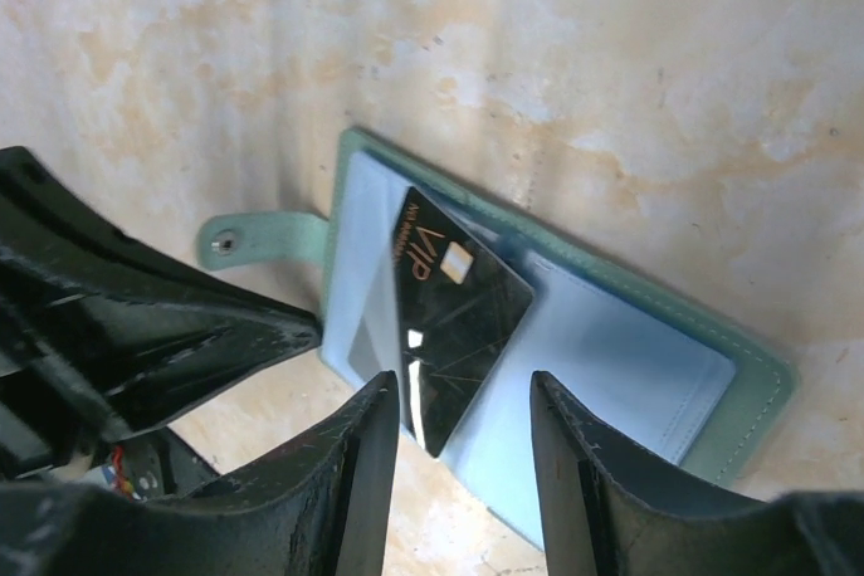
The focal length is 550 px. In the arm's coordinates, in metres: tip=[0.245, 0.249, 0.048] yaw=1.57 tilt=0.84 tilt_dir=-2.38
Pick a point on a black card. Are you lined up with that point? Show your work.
Black card: pixel (448, 322)
Spot straight below the gripper: (510, 356)
Gap right in the picture: about -0.023 m
Gap up in the picture: about 0.006 m
Picture right, in the arm's axes = (cos(yaw), sin(yaw)) = (cos(1.57), sin(1.57)) = (0.001, 1.000)
Picture up, in the arm's axes = (-sin(yaw), cos(yaw)) = (-1.000, 0.001)
Move = gap right * picture right + gap up * picture up = -0.023 * (0.001, 1.000) + 0.006 * (-1.000, 0.001) = (-0.006, -0.023) m
Target = tip + move = (0.245, 0.249) + (-0.006, -0.023) = (0.239, 0.226) m
Distance to move = sqrt((-0.006)^2 + (-0.023)^2) = 0.024 m
Lined up (within 0.02 m)? 0.024 >= 0.02, so no
